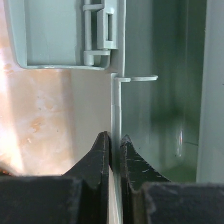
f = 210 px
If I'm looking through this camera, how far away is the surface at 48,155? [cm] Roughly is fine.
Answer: 22 centimeters
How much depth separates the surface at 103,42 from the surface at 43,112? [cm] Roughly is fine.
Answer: 9 centimeters
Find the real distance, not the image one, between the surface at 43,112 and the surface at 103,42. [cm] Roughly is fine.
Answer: 12 centimeters
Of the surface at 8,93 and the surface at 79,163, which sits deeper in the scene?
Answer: the surface at 8,93
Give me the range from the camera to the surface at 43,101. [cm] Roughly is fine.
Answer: 21 centimeters
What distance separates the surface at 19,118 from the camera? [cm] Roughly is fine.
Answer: 20 centimeters
